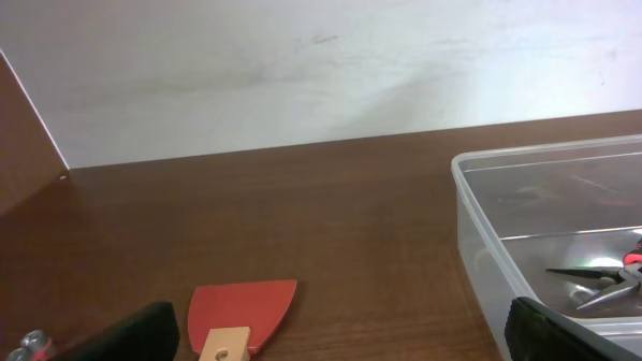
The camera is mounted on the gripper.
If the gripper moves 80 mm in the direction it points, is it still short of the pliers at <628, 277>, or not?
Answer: Yes.
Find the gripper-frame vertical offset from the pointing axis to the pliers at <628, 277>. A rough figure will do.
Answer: In the gripper's own frame, the vertical correction needed to align with the pliers at <628, 277> is 11 cm down.
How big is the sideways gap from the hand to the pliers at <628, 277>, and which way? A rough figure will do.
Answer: Roughly 23 cm to the right for the pliers at <628, 277>.
